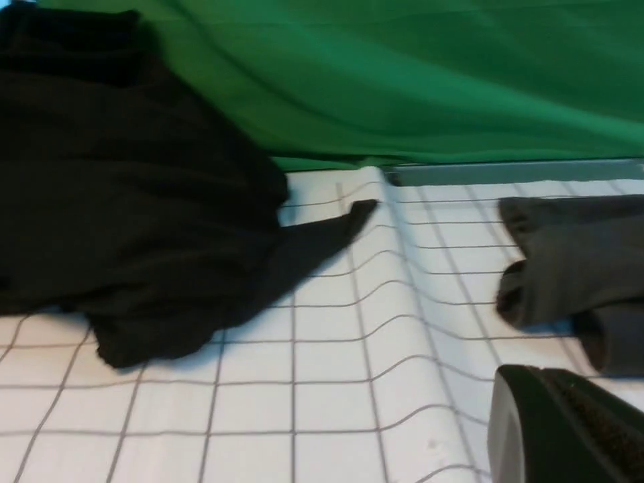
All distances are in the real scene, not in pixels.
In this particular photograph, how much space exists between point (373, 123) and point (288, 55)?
0.11 meters

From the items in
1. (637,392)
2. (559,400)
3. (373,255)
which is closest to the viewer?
(559,400)

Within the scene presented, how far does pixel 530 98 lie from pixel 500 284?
0.921 ft

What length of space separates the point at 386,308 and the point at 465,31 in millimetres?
326

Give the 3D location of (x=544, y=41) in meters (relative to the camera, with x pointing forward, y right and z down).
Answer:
(0.606, 0.219, -0.197)

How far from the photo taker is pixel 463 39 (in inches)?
23.64

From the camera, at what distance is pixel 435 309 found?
432mm

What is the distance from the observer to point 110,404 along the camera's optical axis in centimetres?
35.6

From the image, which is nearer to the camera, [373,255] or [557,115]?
[373,255]

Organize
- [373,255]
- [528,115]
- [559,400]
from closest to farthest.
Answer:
1. [559,400]
2. [373,255]
3. [528,115]

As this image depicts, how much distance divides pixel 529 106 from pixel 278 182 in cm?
28.2

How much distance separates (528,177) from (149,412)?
449mm

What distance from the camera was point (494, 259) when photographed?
49.4 cm

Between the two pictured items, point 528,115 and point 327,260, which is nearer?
point 327,260

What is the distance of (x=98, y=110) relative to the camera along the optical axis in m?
0.44

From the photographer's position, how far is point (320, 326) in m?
0.42

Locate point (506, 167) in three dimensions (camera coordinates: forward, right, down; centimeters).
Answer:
(64.9, 19.5, -7.9)

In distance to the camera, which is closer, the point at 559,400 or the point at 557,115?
the point at 559,400

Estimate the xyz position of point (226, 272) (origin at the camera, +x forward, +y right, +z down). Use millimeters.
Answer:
(407, -65, 21)

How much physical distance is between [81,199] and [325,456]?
0.23 metres

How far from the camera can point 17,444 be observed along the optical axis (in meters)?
0.33

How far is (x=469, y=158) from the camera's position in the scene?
652 millimetres

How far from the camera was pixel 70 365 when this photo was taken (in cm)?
38.4
